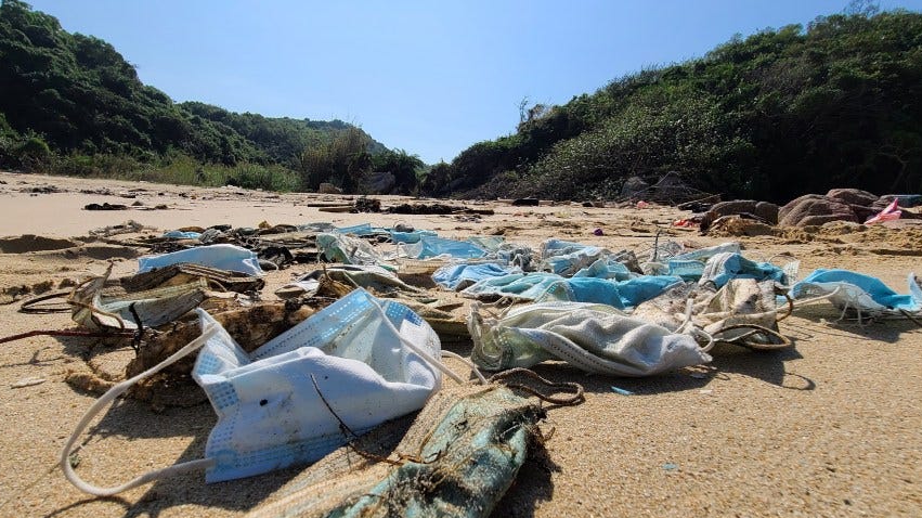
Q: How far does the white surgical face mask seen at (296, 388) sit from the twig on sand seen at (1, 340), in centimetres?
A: 24.9
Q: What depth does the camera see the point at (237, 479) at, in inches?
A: 10.4
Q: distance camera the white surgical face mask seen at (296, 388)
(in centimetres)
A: 28.1
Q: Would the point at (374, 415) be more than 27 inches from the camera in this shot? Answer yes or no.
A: no
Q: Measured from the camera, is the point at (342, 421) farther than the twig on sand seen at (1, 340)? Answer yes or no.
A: no
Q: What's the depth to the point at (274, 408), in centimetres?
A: 27.6
